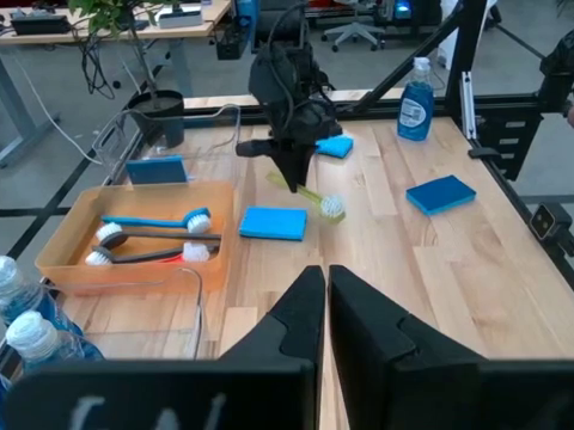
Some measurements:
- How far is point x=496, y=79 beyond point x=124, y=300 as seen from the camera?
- Approximately 2.612 metres.
